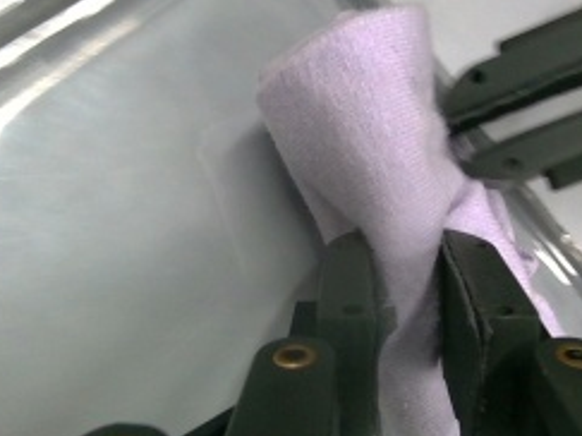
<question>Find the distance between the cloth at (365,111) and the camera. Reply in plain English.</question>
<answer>In this image, the depth of the cloth at (365,111) is roughly 0.083m.</answer>
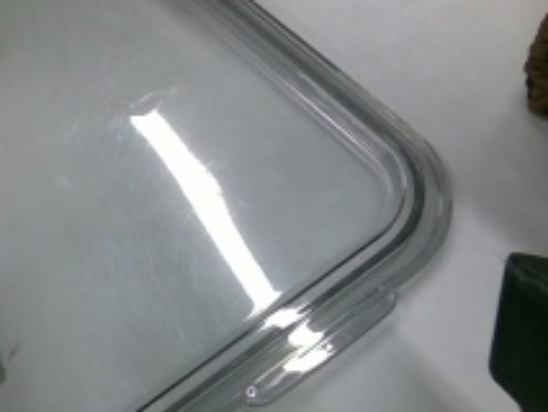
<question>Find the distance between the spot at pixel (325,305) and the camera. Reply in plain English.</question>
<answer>In this image, the depth of the spot at pixel (325,305) is roughly 0.133m.</answer>
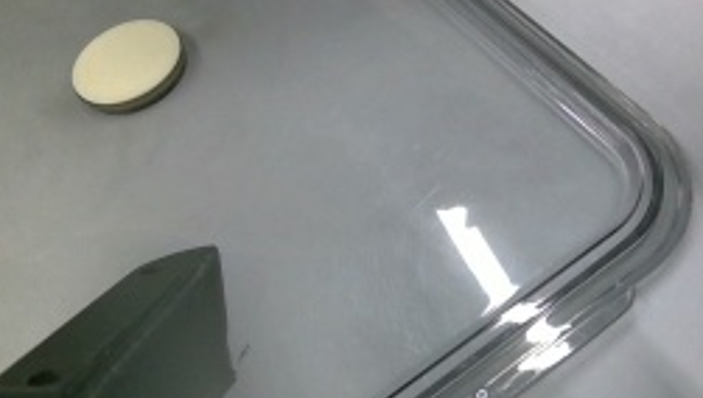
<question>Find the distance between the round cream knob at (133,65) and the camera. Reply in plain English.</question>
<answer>In this image, the depth of the round cream knob at (133,65) is roughly 0.201m.</answer>
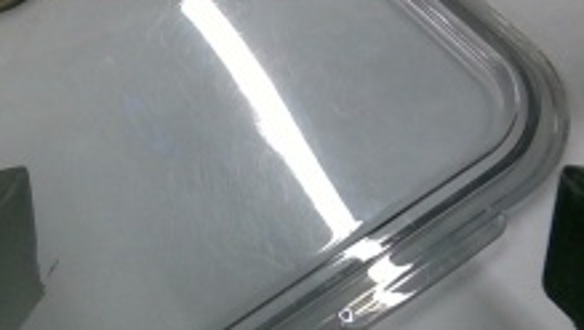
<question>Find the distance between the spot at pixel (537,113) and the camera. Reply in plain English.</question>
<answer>In this image, the depth of the spot at pixel (537,113) is roughly 0.140m.</answer>
